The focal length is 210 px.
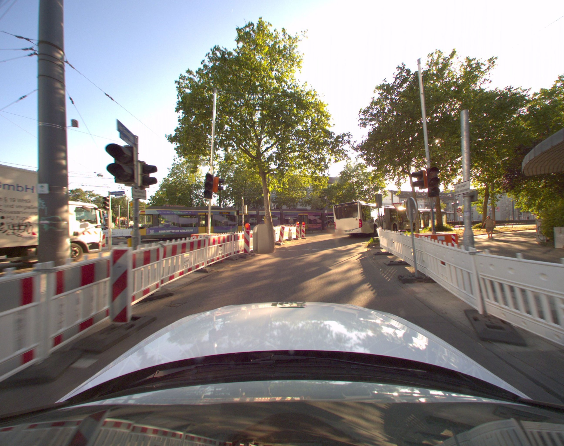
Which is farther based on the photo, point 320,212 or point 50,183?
point 320,212

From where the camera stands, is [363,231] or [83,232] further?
[363,231]

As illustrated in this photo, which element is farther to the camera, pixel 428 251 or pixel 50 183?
pixel 50 183

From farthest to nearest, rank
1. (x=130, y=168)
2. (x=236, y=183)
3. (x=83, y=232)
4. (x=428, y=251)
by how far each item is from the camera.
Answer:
1. (x=236, y=183)
2. (x=83, y=232)
3. (x=428, y=251)
4. (x=130, y=168)

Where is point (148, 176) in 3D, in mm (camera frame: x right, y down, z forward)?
(-3177, -1038, 4890)

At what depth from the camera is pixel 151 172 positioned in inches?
196

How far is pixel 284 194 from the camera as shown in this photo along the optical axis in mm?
47248

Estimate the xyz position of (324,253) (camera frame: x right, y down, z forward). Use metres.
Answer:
(1.90, 1.54, 10.32)

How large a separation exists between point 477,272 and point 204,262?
6.36 m

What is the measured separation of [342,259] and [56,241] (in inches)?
382

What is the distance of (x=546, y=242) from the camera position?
10284mm

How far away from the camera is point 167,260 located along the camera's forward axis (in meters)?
4.69

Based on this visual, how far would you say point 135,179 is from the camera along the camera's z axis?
447cm

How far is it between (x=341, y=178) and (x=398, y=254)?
48.6 m

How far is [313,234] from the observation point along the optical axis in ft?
80.9

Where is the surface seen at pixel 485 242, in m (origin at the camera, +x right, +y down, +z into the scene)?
(10.82, 1.13, 11.44)

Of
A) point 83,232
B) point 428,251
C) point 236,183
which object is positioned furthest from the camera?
point 236,183

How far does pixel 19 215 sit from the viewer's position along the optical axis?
6.88 meters

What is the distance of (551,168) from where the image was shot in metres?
7.84

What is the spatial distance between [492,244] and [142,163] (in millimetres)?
14864

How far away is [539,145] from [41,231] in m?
15.9

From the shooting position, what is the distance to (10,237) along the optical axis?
669cm

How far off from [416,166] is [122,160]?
1616 cm
